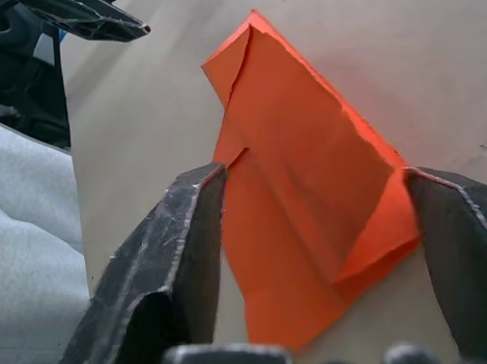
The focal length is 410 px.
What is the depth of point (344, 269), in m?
0.101
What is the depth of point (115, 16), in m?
0.187
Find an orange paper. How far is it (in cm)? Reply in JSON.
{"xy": [320, 222], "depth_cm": 10.6}
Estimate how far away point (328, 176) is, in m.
0.105
